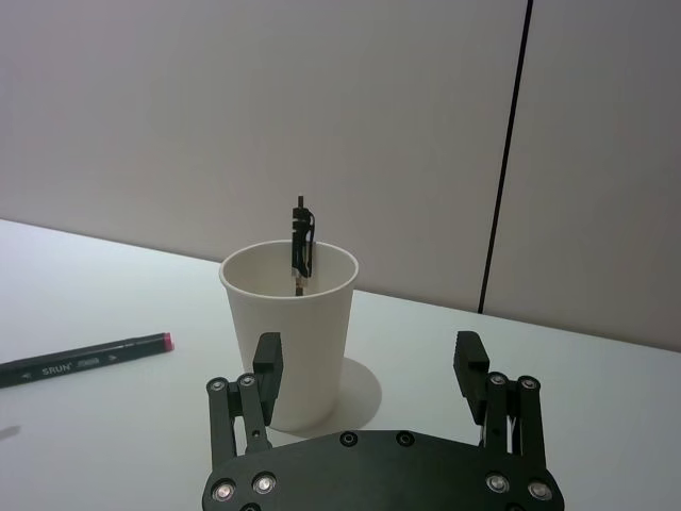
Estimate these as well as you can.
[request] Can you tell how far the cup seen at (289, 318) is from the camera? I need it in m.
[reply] 0.237 m
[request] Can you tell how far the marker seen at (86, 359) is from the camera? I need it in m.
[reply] 0.339 m
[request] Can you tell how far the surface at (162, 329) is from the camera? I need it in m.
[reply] 0.398 m
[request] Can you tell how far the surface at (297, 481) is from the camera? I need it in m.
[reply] 0.106 m
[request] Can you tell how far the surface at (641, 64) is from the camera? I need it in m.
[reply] 0.314 m
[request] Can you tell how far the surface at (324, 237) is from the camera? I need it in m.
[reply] 0.475 m
